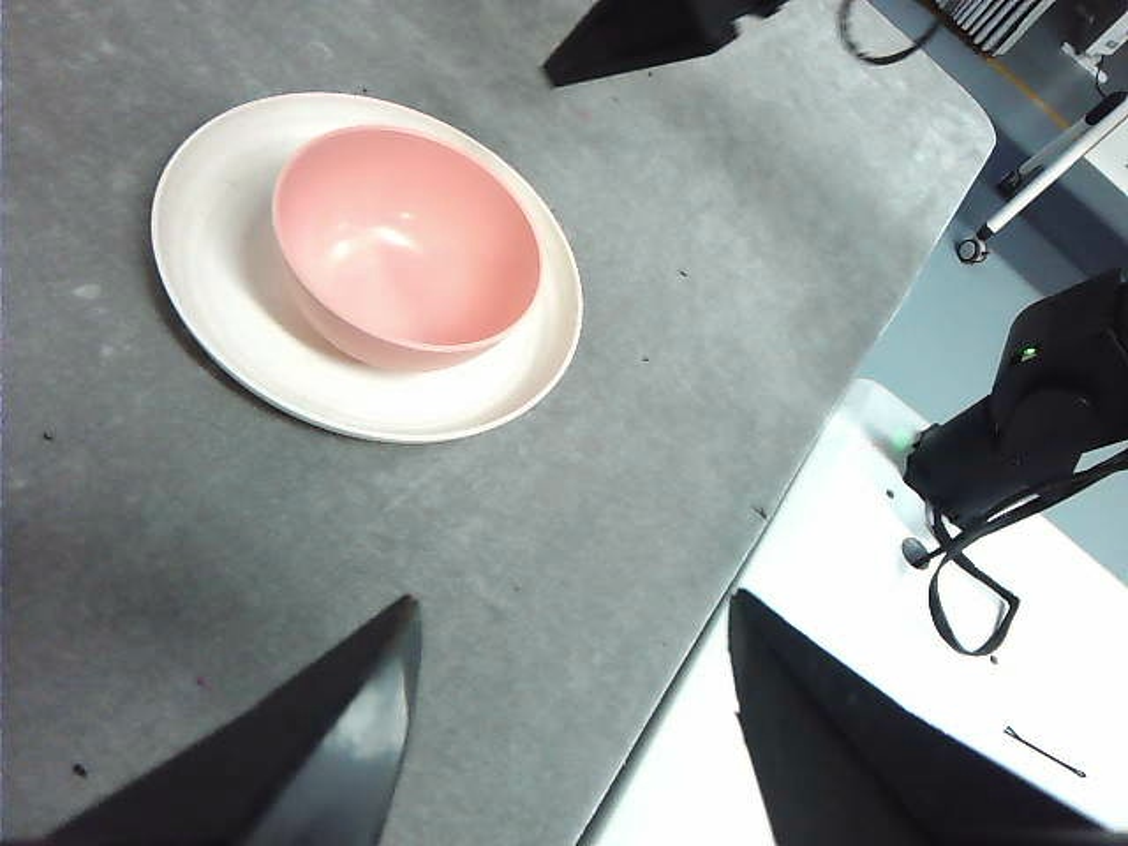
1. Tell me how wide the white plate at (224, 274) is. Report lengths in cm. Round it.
roughly 20 cm
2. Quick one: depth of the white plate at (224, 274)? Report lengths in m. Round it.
Approximately 0.36 m.
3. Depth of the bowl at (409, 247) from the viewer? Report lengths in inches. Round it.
16 in.
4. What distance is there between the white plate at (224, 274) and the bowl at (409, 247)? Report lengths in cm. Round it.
Just about 9 cm.
